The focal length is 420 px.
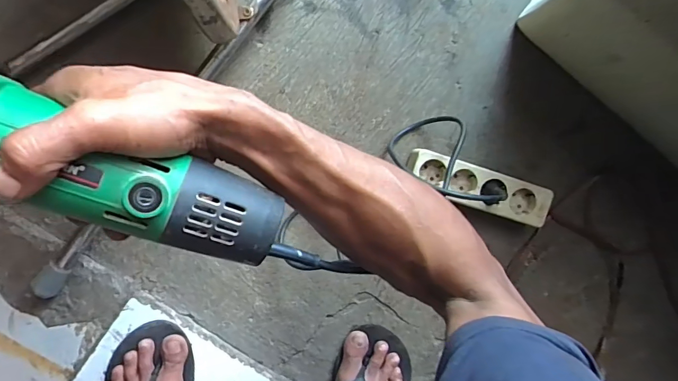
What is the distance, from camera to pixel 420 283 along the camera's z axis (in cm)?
32.0

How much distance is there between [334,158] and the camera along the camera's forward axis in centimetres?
28.4

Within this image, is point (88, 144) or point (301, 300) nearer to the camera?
point (88, 144)

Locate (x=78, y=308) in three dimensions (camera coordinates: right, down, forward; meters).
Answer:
(-0.341, 0.155, 0.551)

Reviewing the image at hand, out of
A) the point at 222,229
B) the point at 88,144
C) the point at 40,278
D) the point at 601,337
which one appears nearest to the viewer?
the point at 88,144

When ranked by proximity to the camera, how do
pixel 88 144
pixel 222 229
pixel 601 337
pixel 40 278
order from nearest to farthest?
pixel 88 144, pixel 222 229, pixel 40 278, pixel 601 337

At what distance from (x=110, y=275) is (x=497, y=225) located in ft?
1.770

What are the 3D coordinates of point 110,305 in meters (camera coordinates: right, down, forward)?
(-0.302, 0.152, 0.556)

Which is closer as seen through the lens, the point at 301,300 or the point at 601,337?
the point at 301,300

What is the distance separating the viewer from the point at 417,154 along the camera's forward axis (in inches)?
21.79

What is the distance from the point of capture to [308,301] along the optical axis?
0.604m

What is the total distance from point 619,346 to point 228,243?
28.52 inches

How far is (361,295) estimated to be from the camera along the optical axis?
61.2 centimetres

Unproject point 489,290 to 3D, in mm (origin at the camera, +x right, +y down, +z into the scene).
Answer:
(110, 73, 307)

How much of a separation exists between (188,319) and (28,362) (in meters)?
0.204

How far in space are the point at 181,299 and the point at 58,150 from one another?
421 millimetres

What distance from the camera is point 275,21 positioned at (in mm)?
554

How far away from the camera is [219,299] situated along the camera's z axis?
59.1 cm

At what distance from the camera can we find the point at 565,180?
0.610 m

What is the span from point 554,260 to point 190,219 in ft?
1.945

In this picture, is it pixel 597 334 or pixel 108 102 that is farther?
pixel 597 334

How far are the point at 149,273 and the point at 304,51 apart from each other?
1.208ft

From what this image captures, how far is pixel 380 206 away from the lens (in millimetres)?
290
